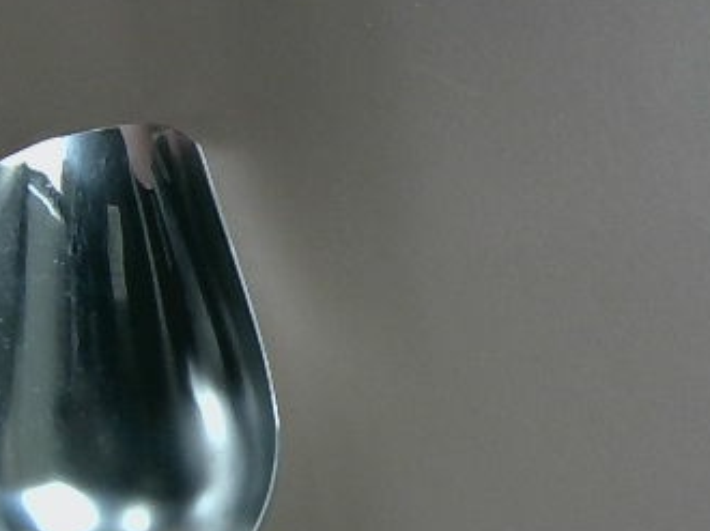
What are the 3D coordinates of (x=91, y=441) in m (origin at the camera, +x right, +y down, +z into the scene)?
(-0.077, 0.052, 0.308)

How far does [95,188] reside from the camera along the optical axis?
0.315m

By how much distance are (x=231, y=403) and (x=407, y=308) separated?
0.061 meters

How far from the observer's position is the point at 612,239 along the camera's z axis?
1.019ft

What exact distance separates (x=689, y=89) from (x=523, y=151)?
0.186ft

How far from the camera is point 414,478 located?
321 mm

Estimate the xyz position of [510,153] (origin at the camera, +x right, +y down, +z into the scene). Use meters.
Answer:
(0.050, -0.036, 0.314)

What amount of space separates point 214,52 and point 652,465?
193mm

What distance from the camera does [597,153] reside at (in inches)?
12.22

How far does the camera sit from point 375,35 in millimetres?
318

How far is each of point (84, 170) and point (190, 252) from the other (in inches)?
1.63

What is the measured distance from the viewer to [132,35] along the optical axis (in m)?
0.327

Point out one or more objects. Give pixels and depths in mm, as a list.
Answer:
- metal scoop (102, 388): 309 mm

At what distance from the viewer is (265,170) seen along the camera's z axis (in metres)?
0.324

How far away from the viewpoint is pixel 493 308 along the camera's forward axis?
316 mm
